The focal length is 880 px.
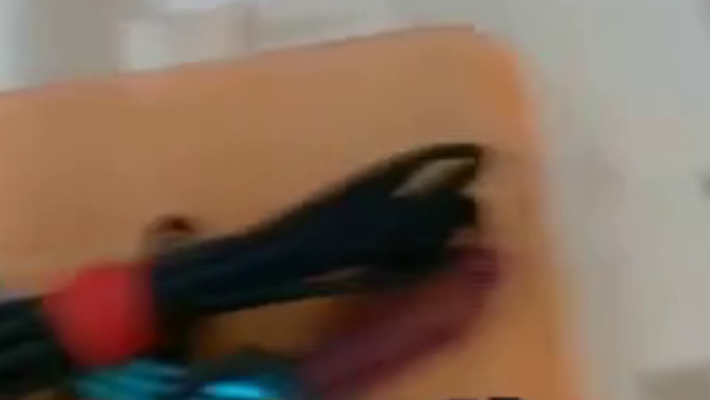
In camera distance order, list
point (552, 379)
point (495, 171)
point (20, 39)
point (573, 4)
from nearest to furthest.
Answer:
point (552, 379), point (495, 171), point (573, 4), point (20, 39)

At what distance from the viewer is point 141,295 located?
0.193 metres

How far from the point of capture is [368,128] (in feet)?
0.868

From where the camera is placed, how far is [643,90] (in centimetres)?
25.6

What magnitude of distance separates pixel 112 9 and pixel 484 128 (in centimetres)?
13.4

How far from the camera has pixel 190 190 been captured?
0.264 meters

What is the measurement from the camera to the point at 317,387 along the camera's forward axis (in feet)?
0.716

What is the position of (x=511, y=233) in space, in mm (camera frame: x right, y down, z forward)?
(44, 10, 241)

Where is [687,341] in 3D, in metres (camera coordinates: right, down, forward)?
(0.086, 0.036, 0.219)

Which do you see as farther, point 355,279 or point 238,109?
point 238,109

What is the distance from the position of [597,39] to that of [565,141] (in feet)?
0.124

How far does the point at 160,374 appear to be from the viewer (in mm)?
190

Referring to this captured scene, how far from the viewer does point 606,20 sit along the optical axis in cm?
27.0

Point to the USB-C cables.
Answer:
(90, 344)

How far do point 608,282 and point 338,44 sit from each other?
0.372ft

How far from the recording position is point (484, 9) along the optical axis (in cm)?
27.9

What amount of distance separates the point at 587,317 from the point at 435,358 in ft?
0.135

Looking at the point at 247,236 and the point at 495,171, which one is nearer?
the point at 247,236
